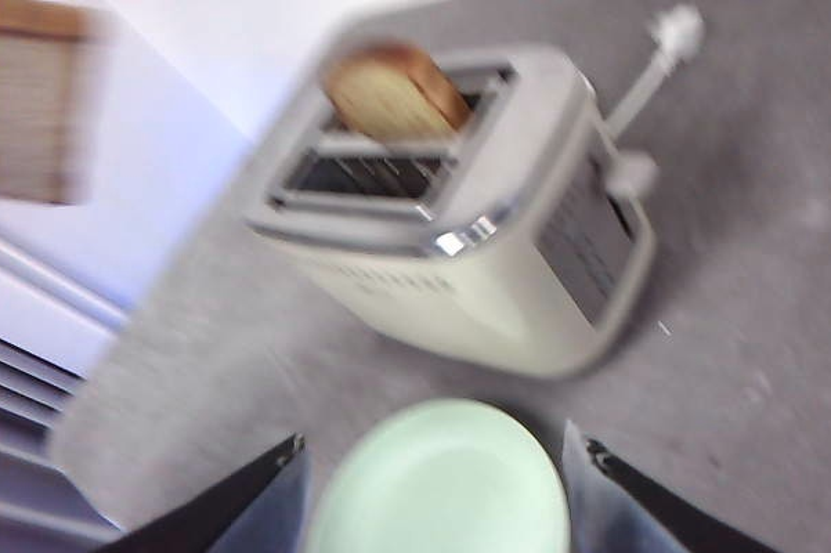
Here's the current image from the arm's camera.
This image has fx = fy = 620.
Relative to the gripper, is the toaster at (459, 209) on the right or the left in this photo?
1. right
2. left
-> 1.
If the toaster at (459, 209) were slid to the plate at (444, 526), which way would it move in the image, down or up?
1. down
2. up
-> 1.
